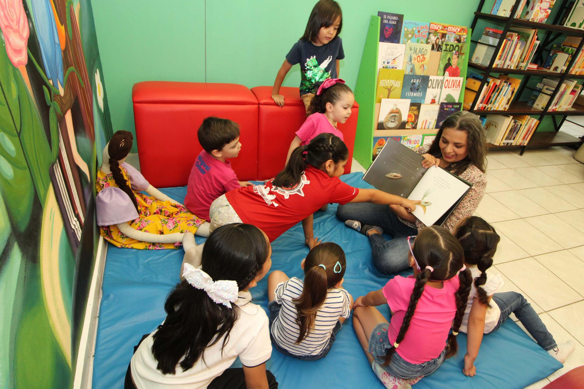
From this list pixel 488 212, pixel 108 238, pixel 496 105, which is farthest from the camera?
pixel 496 105

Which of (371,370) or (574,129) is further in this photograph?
(574,129)

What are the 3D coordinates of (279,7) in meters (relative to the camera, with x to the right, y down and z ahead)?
(-0.10, -1.44, 2.56)

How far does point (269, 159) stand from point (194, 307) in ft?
6.04

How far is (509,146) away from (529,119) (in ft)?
1.15

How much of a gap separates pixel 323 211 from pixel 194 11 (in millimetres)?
1698

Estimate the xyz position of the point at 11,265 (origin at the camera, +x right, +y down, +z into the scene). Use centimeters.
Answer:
(-62, 16, 73)

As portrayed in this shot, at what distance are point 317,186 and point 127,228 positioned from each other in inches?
40.8

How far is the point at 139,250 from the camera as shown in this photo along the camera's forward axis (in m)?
1.83

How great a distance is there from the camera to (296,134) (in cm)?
220

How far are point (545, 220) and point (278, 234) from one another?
95.1 inches

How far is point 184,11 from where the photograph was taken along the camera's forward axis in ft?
7.71

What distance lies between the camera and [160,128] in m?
2.22

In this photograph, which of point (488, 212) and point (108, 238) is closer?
point (108, 238)

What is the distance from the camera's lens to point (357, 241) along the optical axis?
2.17m

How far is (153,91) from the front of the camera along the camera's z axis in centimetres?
221

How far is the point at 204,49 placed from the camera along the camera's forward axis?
2523mm

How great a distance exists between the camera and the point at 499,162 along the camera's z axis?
3.70 m

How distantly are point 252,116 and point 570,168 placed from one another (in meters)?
3.78

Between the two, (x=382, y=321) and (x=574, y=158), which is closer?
(x=382, y=321)

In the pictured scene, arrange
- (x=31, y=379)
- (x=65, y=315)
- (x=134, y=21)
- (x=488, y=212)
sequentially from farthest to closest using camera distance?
(x=488, y=212), (x=134, y=21), (x=65, y=315), (x=31, y=379)

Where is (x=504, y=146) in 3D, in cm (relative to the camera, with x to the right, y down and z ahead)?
(245, -55, 384)

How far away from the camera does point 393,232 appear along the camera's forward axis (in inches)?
86.8
